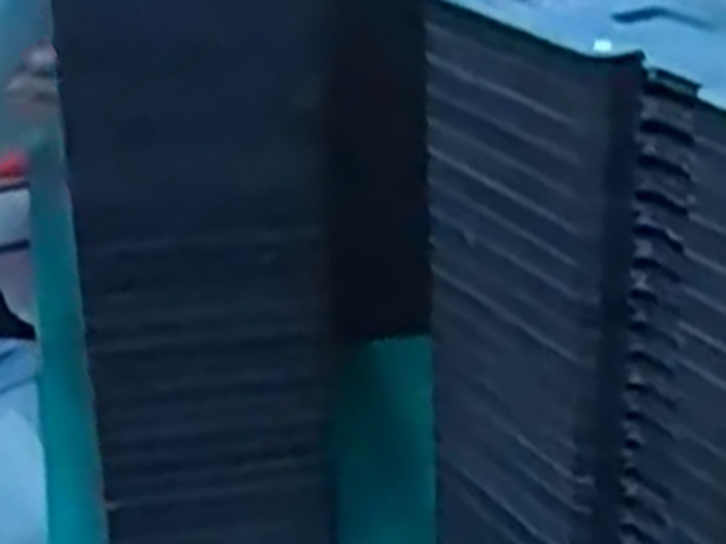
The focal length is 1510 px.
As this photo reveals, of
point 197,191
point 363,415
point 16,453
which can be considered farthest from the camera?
point 16,453

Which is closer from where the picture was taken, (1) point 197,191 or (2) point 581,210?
(2) point 581,210

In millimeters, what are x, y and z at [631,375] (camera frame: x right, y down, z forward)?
(93, 36, 521)

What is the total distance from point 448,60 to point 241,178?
0.545ft

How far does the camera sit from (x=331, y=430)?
75.3cm

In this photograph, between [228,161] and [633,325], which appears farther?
[228,161]

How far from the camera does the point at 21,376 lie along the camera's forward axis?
52.90 inches

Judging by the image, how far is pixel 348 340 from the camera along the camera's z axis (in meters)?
0.734

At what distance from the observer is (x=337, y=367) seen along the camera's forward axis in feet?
2.425

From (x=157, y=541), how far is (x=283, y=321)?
130mm

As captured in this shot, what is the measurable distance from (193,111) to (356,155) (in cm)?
8.0

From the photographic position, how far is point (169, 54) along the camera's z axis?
0.644 meters

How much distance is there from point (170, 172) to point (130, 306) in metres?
0.063

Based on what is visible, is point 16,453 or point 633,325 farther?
point 16,453

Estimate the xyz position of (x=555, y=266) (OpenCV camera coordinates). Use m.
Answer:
(0.066, -0.002, 0.517)

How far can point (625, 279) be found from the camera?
0.504 meters

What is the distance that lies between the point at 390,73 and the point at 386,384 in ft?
0.525

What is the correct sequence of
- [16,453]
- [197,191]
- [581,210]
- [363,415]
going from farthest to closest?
[16,453], [363,415], [197,191], [581,210]

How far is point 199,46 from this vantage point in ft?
2.109

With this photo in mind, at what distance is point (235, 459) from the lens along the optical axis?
2.423 ft

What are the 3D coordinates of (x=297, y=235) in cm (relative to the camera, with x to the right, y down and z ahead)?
(-3.0, -1.7, 70.0)

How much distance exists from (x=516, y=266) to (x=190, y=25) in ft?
0.625

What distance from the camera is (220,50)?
64.5 cm
